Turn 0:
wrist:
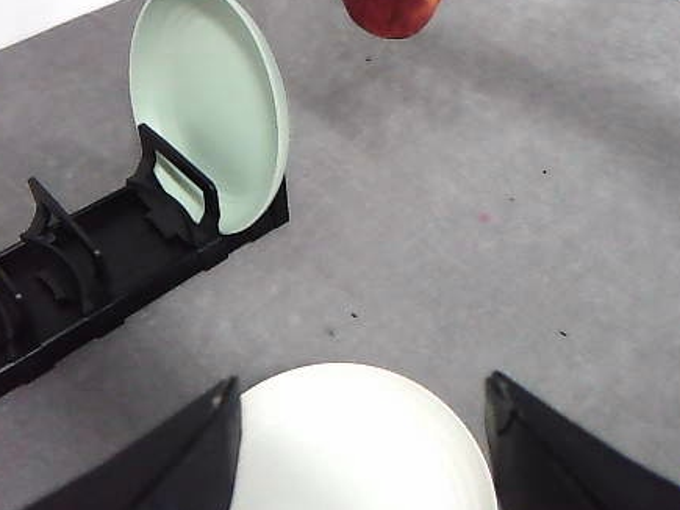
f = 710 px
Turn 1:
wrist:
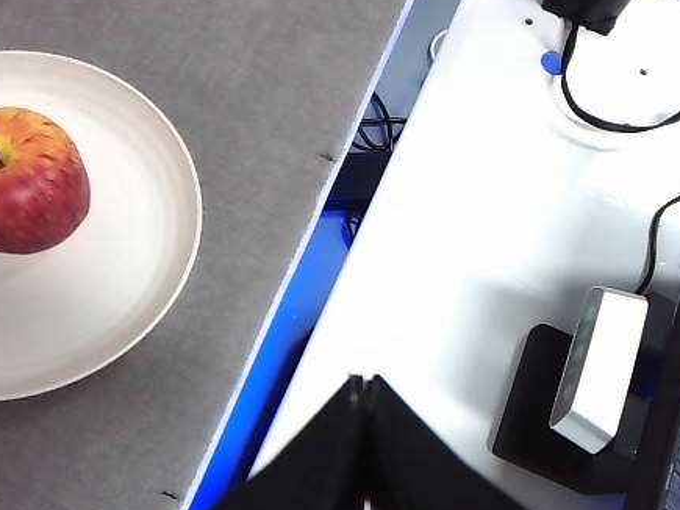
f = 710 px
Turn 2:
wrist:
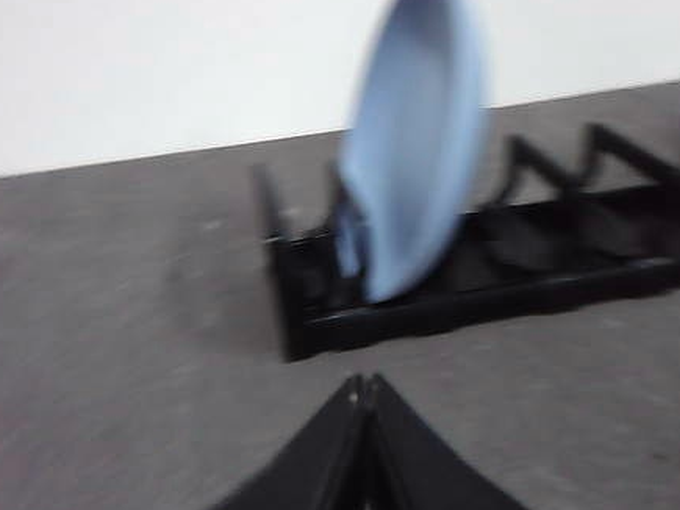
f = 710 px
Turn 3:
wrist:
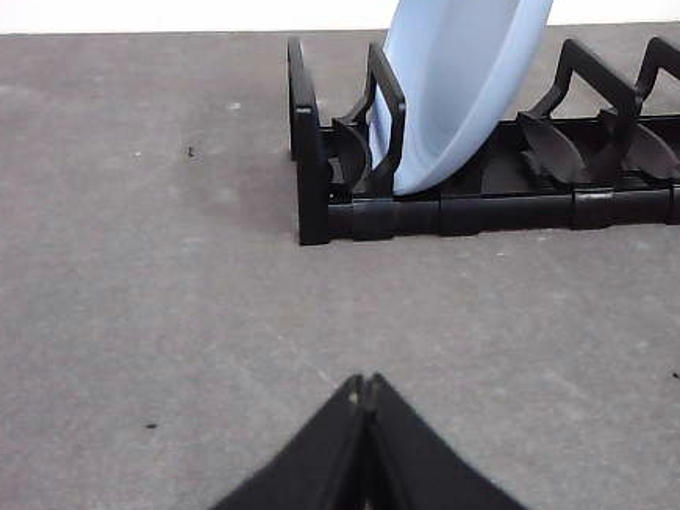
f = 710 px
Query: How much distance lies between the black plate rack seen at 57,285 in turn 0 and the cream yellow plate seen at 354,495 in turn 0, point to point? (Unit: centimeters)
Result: 28.5cm.
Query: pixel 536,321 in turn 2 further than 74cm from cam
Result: No.
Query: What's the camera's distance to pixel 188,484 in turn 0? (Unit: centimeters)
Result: 10.3cm.
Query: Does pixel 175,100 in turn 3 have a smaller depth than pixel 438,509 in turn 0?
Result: No.
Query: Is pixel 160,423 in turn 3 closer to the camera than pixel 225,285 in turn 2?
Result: Yes.
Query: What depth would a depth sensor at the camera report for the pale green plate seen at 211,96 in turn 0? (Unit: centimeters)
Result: 59.1cm.
